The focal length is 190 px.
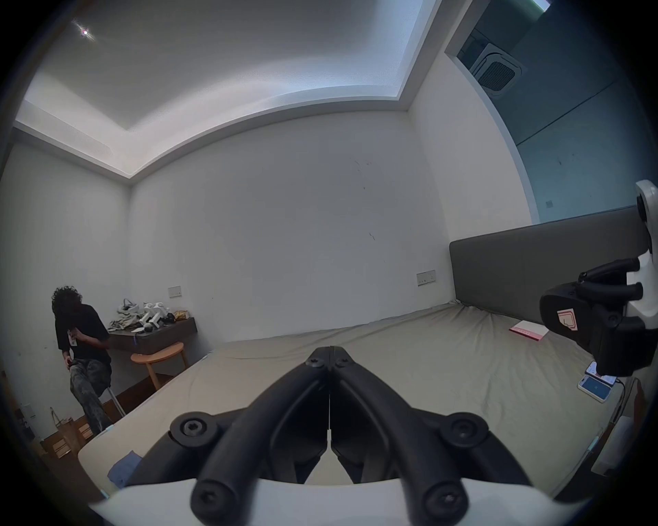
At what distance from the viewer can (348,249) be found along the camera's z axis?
1438 millimetres

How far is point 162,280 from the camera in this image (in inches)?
55.95

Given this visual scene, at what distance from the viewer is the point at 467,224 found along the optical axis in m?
1.18

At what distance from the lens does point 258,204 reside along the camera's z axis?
4.712 ft

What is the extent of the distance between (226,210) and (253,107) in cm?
103.2

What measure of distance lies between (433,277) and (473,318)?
521 mm

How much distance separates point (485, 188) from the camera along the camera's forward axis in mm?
919

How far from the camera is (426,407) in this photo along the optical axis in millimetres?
457

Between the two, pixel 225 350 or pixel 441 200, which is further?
pixel 441 200

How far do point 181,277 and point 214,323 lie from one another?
523 millimetres

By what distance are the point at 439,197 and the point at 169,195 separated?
2535 mm

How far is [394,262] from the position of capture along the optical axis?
56.66 inches

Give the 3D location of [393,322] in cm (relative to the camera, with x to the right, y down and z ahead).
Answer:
(45.8, 41.9, 130.8)

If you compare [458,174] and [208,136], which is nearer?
[458,174]

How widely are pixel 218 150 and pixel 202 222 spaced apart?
0.71 m

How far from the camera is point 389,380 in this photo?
0.67 meters

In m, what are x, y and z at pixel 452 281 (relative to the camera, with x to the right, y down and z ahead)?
(1.045, 0.150, 1.434)

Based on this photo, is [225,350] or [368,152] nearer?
[225,350]

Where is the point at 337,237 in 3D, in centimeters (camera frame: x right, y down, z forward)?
(5.7, -19.5, 143.9)

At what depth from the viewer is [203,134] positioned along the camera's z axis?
4.226 ft

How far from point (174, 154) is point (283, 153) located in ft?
3.90
